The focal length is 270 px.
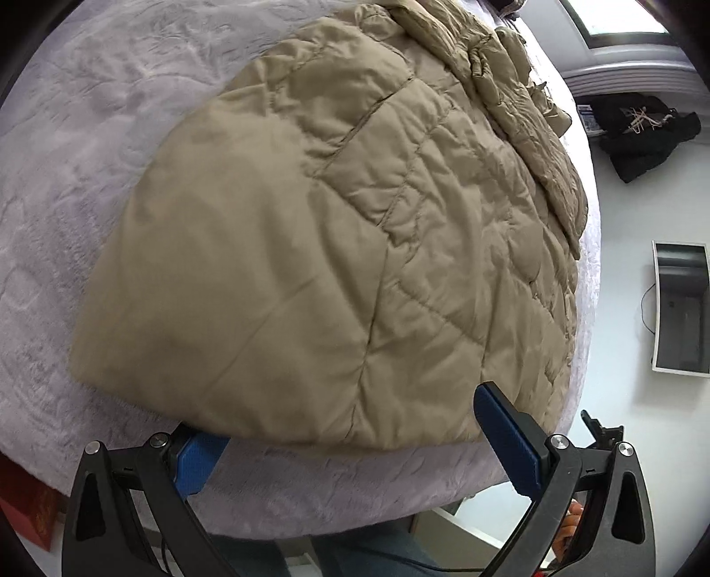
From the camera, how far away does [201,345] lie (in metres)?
0.07

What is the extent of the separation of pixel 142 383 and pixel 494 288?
190 millimetres

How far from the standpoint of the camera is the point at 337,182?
104mm

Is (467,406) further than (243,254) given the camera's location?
Yes

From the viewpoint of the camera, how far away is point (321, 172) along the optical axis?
0.10 meters

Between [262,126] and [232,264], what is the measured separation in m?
0.06

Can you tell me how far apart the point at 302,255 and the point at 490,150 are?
0.583 ft

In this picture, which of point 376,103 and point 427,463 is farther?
point 427,463

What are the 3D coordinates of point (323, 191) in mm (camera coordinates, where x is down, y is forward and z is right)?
(-44, 100, -13)

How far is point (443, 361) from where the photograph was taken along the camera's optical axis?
0.442 ft

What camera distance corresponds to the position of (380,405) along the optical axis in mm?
111

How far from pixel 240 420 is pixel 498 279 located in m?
0.17

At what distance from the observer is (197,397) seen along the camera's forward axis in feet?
0.23

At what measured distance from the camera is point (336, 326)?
0.10m

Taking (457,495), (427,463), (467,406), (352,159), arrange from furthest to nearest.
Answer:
(457,495), (427,463), (467,406), (352,159)

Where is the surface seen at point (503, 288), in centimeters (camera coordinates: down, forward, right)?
(-1.1, 17.1, 10.1)

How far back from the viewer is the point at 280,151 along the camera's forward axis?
9.1cm

